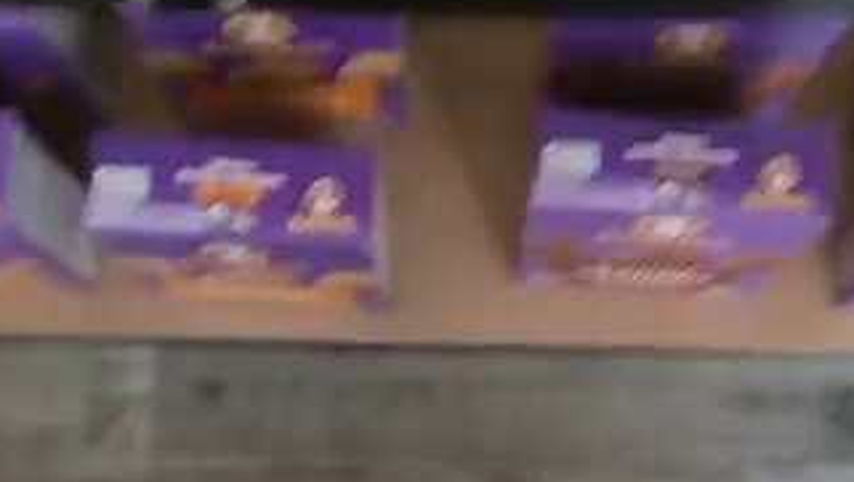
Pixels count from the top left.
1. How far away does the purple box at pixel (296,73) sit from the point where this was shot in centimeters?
86.1 centimeters
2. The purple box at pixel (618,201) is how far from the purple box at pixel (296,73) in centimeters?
21.2 centimeters
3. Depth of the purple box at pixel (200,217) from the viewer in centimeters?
75.5 centimeters
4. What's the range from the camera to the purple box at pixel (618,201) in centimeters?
74.5 centimeters
